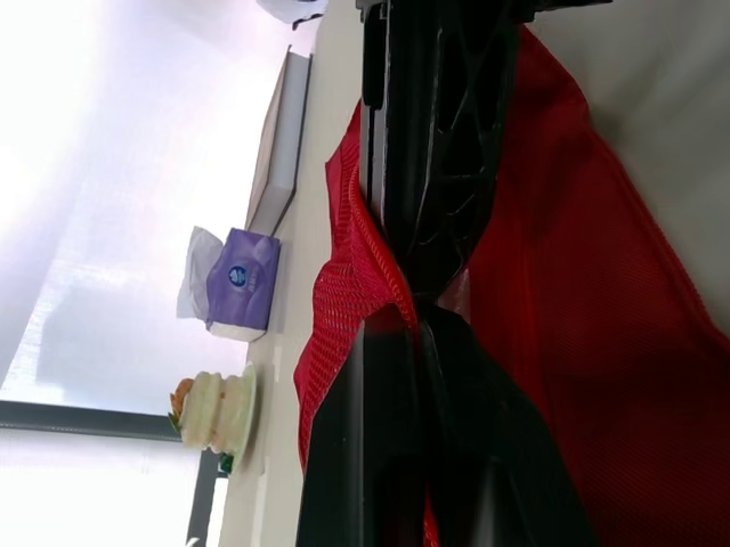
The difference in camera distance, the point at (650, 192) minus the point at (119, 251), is -66.8 cm.
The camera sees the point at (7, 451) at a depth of 64.5 cm.
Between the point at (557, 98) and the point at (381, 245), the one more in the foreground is the point at (381, 245).
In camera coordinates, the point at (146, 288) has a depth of 76.1 cm.
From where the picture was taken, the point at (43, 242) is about 73.4 cm away.
